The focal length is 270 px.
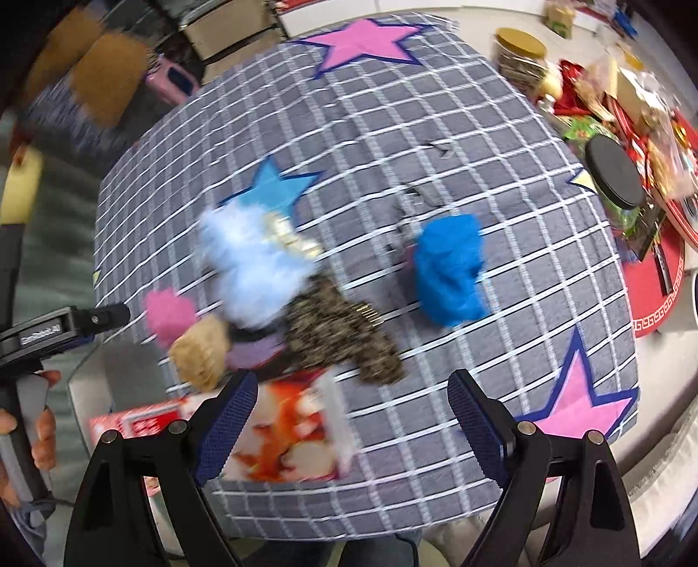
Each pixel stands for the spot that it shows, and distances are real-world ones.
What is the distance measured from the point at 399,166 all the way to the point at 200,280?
266 mm

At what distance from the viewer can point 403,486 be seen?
0.218 metres

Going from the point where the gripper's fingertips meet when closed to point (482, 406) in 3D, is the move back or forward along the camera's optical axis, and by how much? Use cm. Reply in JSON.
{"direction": "back", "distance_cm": 5.1}

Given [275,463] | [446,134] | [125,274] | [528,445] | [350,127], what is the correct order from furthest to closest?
[125,274], [350,127], [446,134], [275,463], [528,445]

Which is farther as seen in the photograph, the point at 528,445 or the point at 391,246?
the point at 391,246

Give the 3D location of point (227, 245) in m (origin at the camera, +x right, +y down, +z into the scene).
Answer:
(-0.101, -0.042, 0.200)

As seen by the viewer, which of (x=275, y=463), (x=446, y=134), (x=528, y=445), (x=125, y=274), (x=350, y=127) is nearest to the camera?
(x=528, y=445)

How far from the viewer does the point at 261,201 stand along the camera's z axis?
0.942ft

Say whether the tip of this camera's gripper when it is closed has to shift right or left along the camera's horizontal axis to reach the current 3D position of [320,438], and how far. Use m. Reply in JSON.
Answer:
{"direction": "left", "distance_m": 0.025}

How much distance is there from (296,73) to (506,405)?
508mm

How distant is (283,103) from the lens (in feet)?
0.975

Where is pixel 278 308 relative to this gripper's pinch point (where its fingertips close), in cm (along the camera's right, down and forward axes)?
(-5.4, -2.9, 6.1)

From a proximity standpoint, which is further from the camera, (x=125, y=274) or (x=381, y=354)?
(x=125, y=274)

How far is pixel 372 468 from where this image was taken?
9.07 inches

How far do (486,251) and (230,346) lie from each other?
0.844 feet

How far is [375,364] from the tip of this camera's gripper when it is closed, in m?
0.087

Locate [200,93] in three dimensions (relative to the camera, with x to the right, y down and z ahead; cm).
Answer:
(-27.8, -37.8, 33.0)

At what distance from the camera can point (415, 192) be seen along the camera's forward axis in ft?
0.823

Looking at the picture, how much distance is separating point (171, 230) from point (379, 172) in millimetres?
295

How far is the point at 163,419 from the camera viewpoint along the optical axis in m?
0.189

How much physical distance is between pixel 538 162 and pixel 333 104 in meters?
0.259

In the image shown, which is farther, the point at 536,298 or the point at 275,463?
the point at 536,298

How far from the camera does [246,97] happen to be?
31.3 centimetres

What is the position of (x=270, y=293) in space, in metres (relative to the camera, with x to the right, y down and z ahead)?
(-0.056, -0.003, 0.181)

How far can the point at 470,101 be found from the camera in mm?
243

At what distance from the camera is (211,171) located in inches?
12.14

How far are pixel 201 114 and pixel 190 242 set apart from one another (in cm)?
24.9
